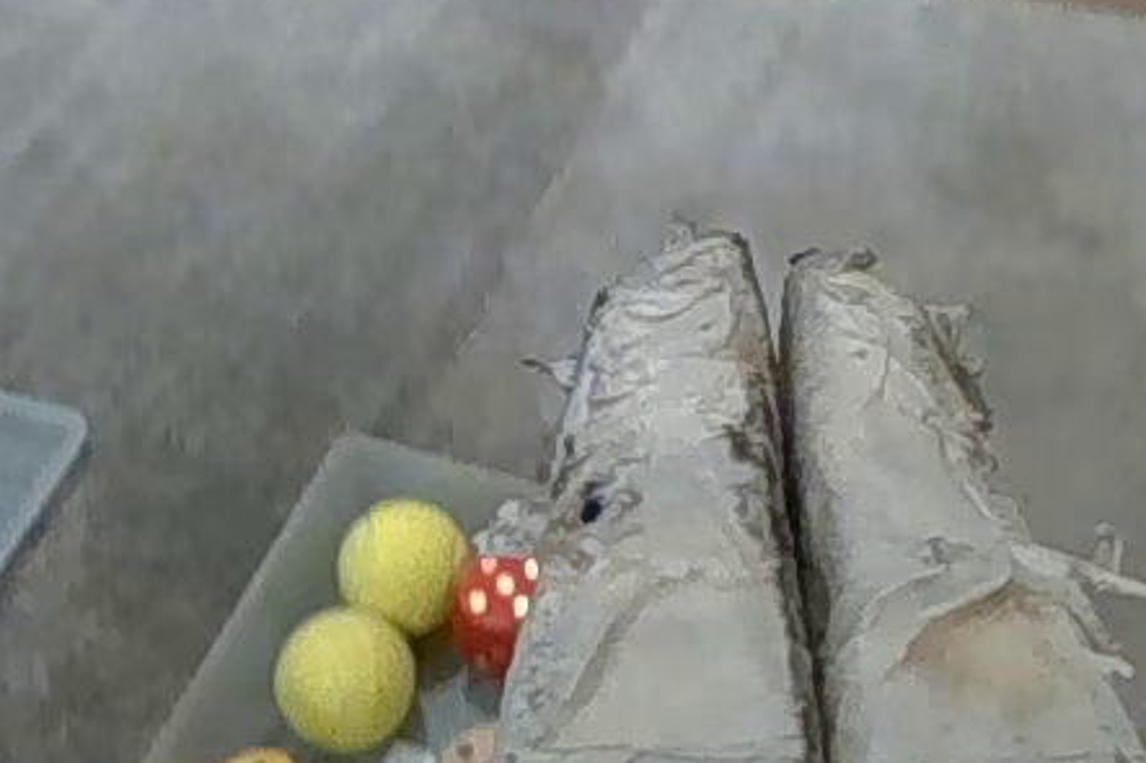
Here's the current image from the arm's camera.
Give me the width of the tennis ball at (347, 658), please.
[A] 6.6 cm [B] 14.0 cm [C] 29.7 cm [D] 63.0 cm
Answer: [A]
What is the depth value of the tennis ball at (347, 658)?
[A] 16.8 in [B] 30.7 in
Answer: [B]
